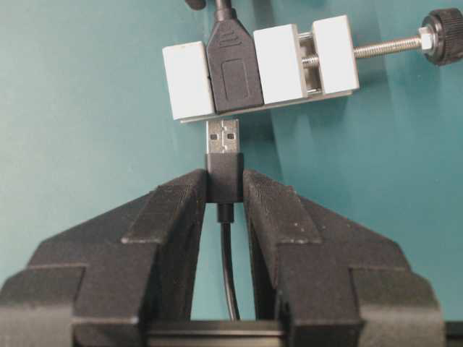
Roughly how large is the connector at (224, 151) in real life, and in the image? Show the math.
Real size: about 2.9 cm
Endpoints: (224, 120), (224, 203)
Apparent size = 203 - 120 = 83 px
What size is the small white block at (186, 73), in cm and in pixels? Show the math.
Real size: about 2.3 cm
Endpoints: (182, 44), (194, 116)
Apparent size = sqrt((194 - 182)^2 + (116 - 44)^2) = 73 px
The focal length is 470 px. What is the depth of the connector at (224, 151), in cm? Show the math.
Depth = focal length * real size / apparent size = 470 * 2.9 / 83 = 16.4 cm
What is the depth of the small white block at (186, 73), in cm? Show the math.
Depth = focal length * real size / apparent size = 470 * 2.3 / 73 = 14.8 cm
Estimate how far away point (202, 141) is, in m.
0.172
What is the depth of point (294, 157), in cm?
17.0
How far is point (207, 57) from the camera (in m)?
0.149
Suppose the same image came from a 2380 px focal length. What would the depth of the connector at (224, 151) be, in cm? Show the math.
Depth = focal length * real size / apparent size = 2380 * 2.9 / 83 = 83.2 cm
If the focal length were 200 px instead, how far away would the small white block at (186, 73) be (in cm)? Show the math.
Depth = focal length * real size / apparent size = 200 * 2.3 / 73 = 6.3 cm
